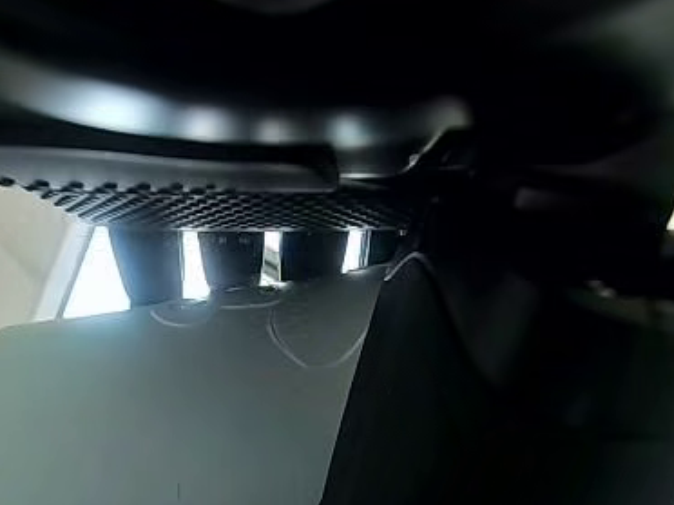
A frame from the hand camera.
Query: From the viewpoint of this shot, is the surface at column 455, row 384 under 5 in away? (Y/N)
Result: Y.
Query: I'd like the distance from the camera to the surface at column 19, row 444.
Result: 3.9 in.
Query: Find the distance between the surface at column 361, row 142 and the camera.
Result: 2.6 in.
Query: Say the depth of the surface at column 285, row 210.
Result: 3.3 in.
